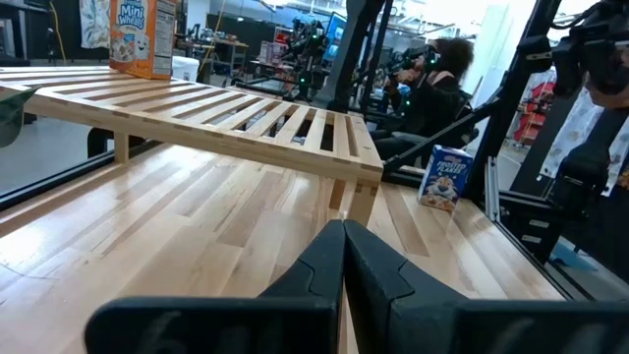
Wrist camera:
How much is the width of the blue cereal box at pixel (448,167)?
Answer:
Somewhere near 7.8 cm.
